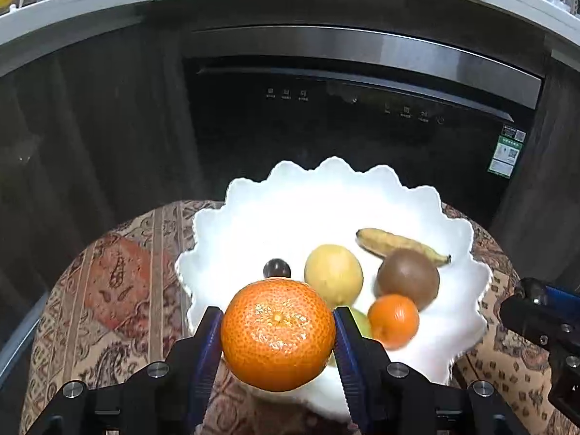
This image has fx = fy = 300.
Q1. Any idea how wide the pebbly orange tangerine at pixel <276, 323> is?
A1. Around 41 mm across.

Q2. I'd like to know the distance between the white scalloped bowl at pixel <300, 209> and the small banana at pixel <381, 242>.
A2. It comes to 101 mm.

